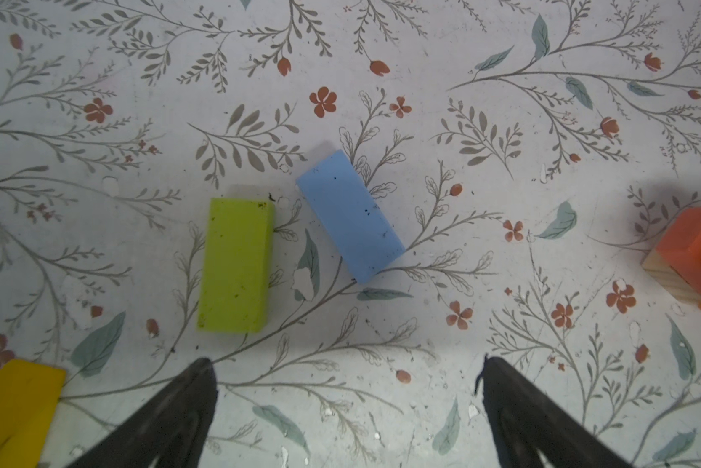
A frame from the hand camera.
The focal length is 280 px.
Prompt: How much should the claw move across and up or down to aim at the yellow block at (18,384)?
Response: left 157 millimeters; down 41 millimeters

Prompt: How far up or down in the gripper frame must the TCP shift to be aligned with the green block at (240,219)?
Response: up 21 millimeters

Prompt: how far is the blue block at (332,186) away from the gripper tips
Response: approximately 82 millimeters

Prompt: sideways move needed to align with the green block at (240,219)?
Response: left 54 millimeters

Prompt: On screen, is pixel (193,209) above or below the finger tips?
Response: above

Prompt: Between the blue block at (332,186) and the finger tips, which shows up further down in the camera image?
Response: the finger tips

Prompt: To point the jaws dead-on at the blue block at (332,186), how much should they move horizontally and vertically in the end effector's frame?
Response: left 9 millimeters; up 34 millimeters

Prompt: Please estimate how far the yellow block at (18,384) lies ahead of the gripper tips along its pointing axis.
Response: approximately 26 millimeters

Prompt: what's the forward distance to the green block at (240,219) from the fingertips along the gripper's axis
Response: approximately 64 millimeters

